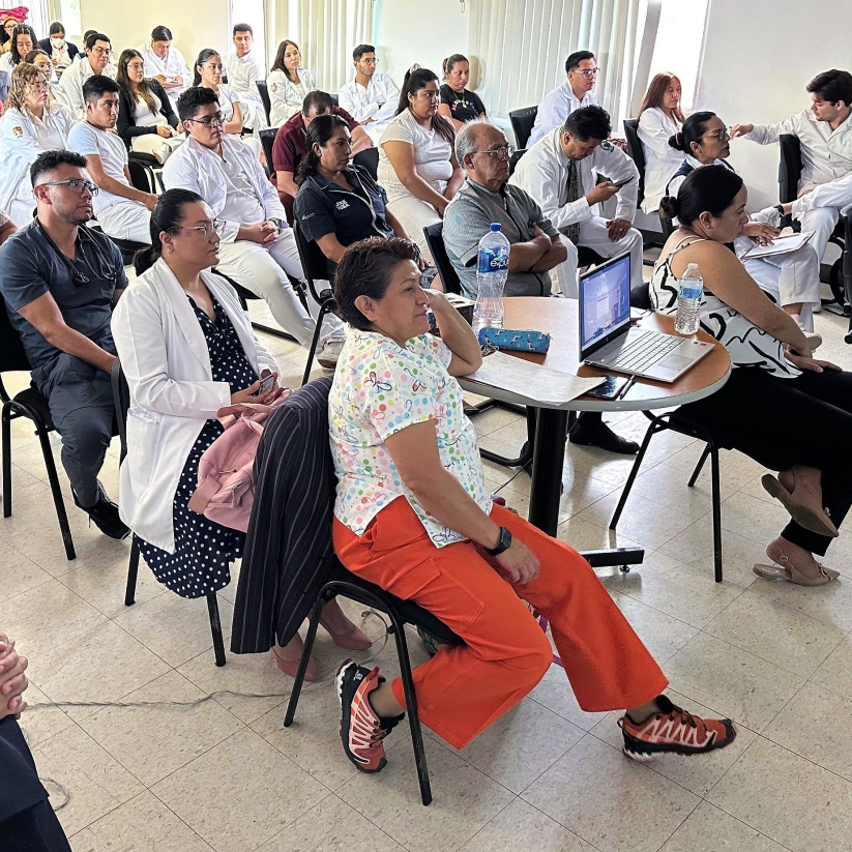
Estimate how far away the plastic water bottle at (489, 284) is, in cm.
287.7
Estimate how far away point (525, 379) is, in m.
2.273
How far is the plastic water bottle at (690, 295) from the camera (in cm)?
260.0
